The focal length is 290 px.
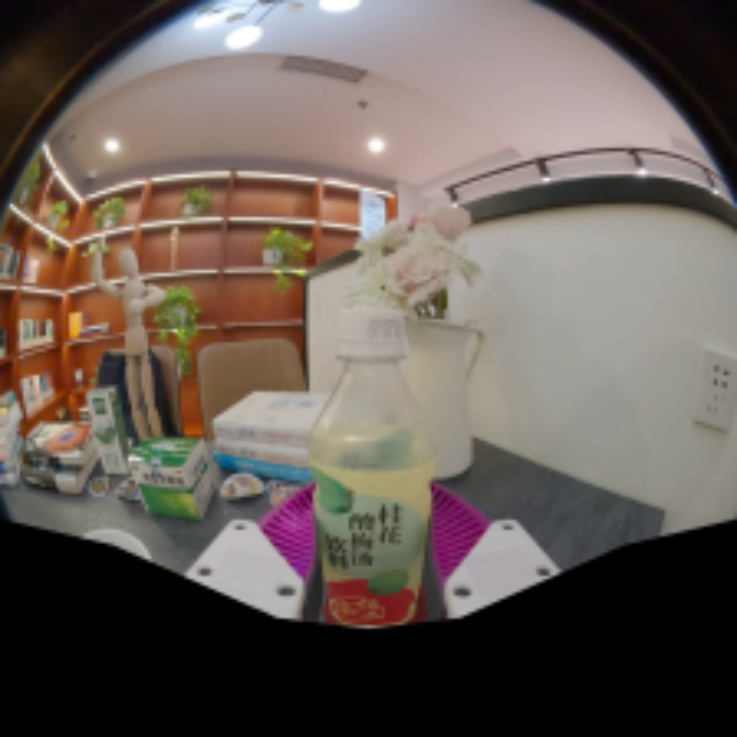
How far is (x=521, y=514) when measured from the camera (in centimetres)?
25.6

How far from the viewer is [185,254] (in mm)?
1802

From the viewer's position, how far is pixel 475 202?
39.5 cm

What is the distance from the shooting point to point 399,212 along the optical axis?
8.012ft

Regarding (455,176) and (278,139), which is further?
(455,176)

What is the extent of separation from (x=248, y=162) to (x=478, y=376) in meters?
2.498

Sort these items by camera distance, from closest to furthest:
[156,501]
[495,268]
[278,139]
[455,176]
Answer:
1. [156,501]
2. [495,268]
3. [278,139]
4. [455,176]

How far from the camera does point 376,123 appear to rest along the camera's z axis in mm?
1515

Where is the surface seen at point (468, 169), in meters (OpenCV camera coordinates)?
(0.898, -1.800, 2.040)

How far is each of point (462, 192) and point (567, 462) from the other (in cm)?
275.6

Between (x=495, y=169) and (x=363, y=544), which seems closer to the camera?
(x=363, y=544)

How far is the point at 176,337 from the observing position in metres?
1.805

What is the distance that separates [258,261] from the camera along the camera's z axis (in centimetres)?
212.5

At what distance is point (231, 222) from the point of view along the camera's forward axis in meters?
1.900

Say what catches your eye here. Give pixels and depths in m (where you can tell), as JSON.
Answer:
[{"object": "clear plastic bottle", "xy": [370, 495]}, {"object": "grey table", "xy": [560, 501], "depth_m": 0.261}, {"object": "socket", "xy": [718, 389]}, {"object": "clear glass pitcher", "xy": [432, 389]}]

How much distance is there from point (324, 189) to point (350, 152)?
445 millimetres

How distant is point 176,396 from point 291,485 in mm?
761

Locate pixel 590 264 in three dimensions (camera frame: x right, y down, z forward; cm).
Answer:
(28.2, -13.1, 26.6)
